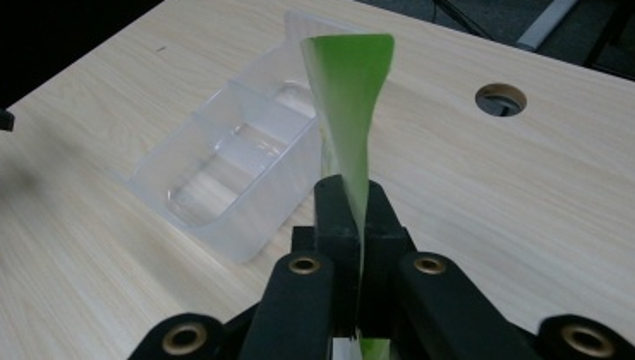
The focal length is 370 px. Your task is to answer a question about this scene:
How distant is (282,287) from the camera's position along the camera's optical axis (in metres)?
0.066

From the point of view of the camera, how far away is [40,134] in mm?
476

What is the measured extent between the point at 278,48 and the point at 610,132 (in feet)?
1.103

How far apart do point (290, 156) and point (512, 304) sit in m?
0.199

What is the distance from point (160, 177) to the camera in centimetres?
36.6

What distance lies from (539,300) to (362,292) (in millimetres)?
257

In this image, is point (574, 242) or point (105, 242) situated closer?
point (574, 242)

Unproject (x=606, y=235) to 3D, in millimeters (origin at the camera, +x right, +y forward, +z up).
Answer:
(227, 295, -44)

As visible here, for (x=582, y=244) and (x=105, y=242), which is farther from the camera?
(x=105, y=242)

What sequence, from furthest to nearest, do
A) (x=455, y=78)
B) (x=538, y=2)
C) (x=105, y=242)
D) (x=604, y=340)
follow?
(x=538, y=2) > (x=455, y=78) > (x=105, y=242) > (x=604, y=340)

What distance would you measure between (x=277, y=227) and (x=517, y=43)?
127.4cm

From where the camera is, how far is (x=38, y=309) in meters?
0.335

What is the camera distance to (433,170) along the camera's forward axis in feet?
1.156

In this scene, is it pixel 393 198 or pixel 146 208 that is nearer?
pixel 393 198

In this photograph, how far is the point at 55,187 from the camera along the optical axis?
0.419 meters

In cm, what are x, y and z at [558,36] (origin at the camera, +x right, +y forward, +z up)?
(83.1, 129.3, 49.4)

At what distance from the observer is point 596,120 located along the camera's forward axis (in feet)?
1.168

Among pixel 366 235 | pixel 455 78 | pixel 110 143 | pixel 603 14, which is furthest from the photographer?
pixel 603 14

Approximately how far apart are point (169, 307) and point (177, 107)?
0.251 metres

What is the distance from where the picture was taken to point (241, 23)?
21.35 inches

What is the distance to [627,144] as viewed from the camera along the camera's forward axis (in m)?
0.337

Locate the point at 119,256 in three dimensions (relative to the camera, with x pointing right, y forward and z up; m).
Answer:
(-0.190, 0.353, -0.073)

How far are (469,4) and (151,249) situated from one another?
153.7 centimetres
